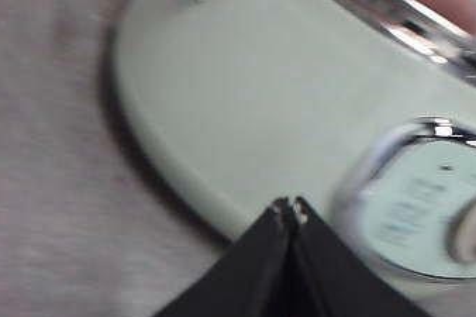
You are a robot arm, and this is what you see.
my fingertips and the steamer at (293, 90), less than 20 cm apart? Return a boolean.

True

